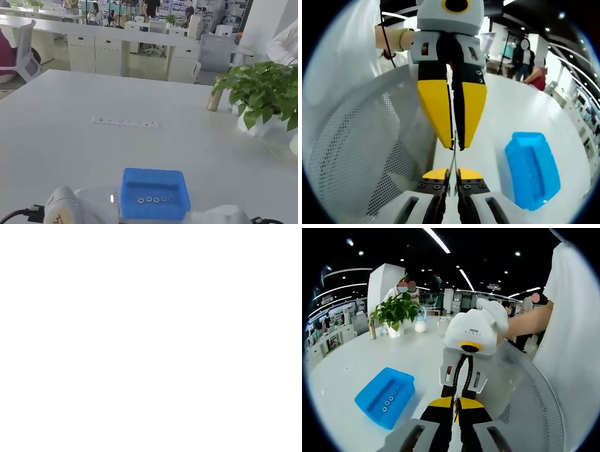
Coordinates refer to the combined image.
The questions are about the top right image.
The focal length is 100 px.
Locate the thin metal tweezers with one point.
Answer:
(454, 151)

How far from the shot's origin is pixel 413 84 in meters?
0.198

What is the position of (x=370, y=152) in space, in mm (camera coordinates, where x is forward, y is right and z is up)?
(103, -122, -49)

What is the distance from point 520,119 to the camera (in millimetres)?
299

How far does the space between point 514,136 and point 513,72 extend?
2335mm

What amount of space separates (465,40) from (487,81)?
1.636 ft

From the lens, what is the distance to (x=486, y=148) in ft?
0.689

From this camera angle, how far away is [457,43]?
8.6cm

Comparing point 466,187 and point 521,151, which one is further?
point 521,151

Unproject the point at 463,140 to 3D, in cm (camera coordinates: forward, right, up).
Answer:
(6.8, 0.8, -1.5)

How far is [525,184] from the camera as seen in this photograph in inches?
4.26

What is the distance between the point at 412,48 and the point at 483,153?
220 millimetres

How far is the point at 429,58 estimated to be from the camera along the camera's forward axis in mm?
72

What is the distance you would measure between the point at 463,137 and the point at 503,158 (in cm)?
18.3

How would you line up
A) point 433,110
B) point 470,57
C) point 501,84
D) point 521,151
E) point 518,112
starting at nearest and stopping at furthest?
point 433,110 < point 470,57 < point 521,151 < point 518,112 < point 501,84

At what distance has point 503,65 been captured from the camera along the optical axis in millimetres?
1692

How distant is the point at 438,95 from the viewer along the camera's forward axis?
0.064 metres
